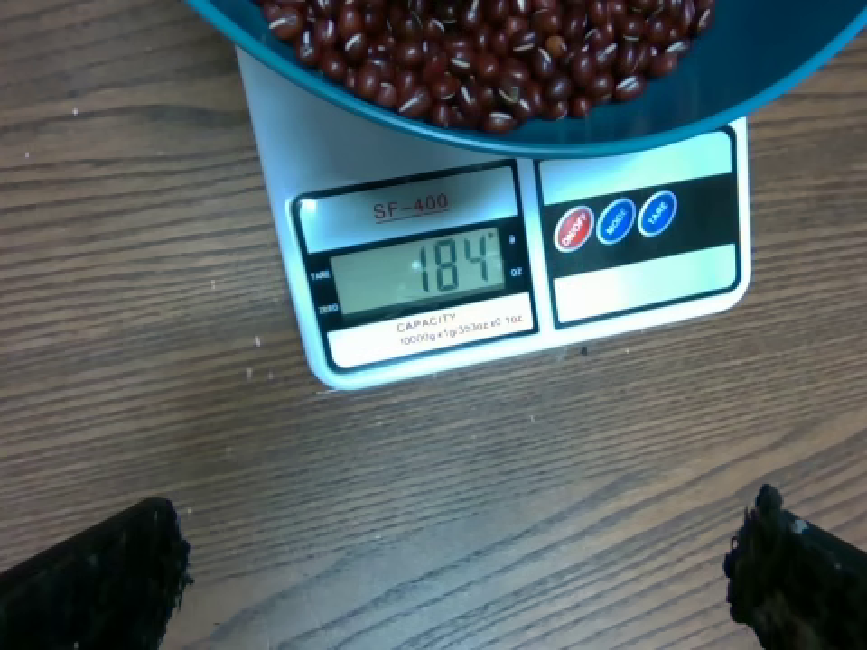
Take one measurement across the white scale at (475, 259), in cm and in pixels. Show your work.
Actual size ≈ 15.2 cm
Edges: (277, 225), (745, 128)
Size in the image = √((745 − 277)² + (225 − 128)²) = 478 px
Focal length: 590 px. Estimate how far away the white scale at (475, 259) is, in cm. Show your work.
Distance from the camera = focal length × actual size ÷ size in the image = 590 × 15.2 ÷ 478 = 18.8 cm
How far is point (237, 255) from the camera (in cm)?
19.0
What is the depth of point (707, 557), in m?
0.232
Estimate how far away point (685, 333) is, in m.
0.219
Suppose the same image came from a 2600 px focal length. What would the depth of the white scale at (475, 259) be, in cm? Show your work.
Distance from the camera = focal length × actual size ÷ size in the image = 2600 × 15.2 ÷ 478 = 82.7 cm
